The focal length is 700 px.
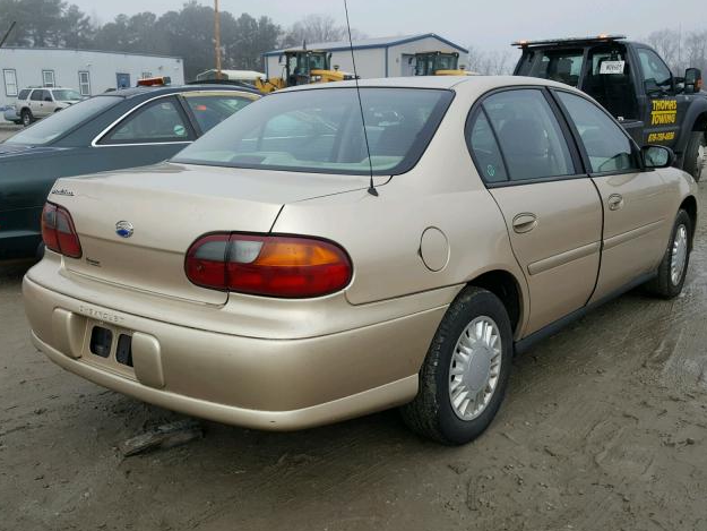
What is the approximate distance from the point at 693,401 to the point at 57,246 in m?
2.97

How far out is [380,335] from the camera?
7.81ft

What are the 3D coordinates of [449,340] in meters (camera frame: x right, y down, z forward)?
(0.37, 0.29, 2.68)

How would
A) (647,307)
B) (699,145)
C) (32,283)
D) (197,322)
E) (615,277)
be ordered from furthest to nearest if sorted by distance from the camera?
(699,145) → (647,307) → (615,277) → (32,283) → (197,322)

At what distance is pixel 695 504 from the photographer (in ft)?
8.34

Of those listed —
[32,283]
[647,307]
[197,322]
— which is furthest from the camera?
[647,307]

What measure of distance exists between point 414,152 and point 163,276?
1.09 metres

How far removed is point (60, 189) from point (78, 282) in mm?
415

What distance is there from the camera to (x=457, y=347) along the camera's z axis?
9.20 ft

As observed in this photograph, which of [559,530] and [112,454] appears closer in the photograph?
[559,530]

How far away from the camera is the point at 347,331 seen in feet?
7.48

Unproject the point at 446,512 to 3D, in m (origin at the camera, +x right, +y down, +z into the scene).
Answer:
(0.33, 0.88, 2.50)

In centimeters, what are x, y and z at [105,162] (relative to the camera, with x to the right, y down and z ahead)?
(-190, -79, 538)

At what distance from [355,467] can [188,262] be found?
1.09 m

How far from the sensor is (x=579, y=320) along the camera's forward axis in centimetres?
457

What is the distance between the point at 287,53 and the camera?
28.2 m

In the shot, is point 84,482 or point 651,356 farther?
point 651,356

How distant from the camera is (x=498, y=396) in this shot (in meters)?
3.09

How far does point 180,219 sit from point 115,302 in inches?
16.3

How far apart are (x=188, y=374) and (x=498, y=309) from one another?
1.33 metres

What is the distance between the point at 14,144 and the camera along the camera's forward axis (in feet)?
18.5

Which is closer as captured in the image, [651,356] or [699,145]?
[651,356]

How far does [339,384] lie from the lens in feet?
7.60
